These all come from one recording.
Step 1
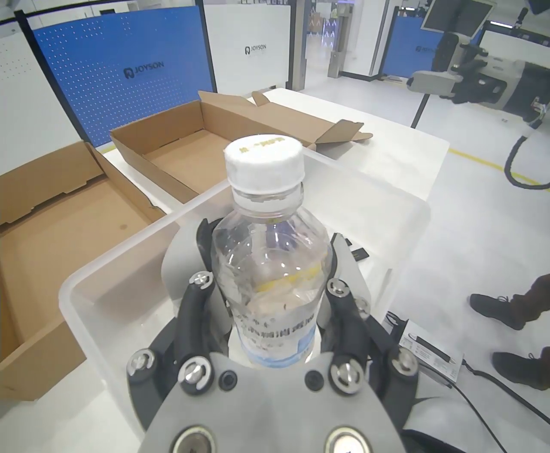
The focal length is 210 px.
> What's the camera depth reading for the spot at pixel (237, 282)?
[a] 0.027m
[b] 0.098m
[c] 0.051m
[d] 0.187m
b
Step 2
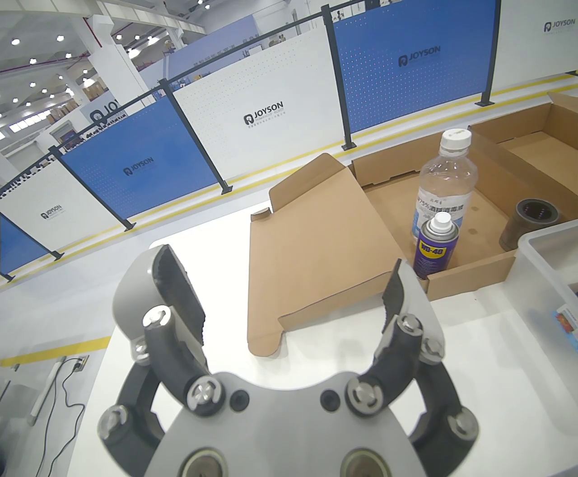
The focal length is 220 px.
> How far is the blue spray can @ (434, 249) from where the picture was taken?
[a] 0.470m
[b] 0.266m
b
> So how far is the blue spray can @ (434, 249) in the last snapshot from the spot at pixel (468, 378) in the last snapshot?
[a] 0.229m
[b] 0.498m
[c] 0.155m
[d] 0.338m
c
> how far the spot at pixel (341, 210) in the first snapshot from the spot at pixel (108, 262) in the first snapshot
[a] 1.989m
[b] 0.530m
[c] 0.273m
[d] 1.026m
c
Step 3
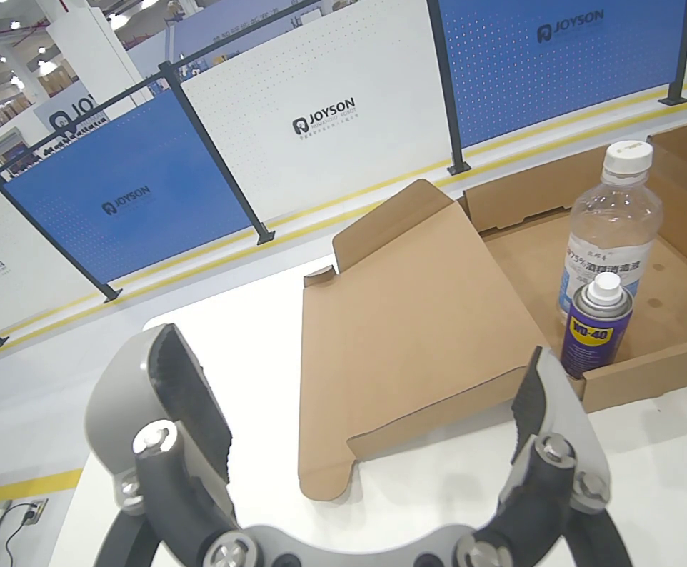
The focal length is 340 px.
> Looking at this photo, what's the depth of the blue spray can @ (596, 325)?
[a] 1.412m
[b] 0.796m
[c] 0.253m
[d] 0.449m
c
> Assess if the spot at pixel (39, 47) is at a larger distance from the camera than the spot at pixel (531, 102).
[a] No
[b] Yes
b
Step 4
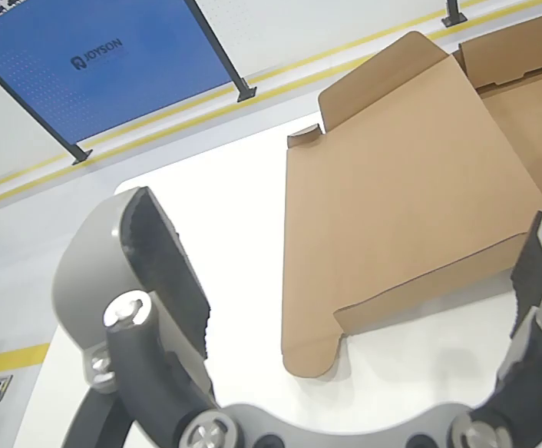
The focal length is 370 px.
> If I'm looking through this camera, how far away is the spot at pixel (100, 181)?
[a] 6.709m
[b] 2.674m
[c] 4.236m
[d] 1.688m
b
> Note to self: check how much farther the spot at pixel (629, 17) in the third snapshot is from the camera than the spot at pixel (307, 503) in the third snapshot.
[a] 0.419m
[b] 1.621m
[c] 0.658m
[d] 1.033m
b
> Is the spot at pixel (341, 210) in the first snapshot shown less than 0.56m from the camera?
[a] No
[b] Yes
b
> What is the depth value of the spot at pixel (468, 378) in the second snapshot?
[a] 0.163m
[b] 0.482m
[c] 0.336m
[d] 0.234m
d
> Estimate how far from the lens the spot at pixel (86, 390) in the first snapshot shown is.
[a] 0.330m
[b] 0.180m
b
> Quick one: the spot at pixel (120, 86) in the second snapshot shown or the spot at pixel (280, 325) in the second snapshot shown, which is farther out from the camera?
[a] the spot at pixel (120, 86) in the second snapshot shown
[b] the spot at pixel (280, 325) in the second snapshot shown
a
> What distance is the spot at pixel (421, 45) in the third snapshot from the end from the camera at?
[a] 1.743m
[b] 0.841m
a
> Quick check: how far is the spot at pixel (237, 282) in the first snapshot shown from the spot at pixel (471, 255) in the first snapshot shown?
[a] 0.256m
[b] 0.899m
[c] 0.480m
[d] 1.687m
d
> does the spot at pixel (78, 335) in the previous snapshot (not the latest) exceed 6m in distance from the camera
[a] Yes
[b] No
b
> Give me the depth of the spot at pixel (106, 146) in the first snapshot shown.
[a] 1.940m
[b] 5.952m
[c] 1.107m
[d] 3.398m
a
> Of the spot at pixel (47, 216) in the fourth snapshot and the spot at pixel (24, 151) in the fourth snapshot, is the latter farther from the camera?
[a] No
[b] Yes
b
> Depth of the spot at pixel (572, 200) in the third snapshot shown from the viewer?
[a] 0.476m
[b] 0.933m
a
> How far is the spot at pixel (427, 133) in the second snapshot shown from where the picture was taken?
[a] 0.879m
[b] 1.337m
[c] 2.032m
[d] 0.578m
c
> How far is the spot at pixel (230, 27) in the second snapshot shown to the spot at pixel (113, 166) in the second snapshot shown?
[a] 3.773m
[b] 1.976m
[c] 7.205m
b
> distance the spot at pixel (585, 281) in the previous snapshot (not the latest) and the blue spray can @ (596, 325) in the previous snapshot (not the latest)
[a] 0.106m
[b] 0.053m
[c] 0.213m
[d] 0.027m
b
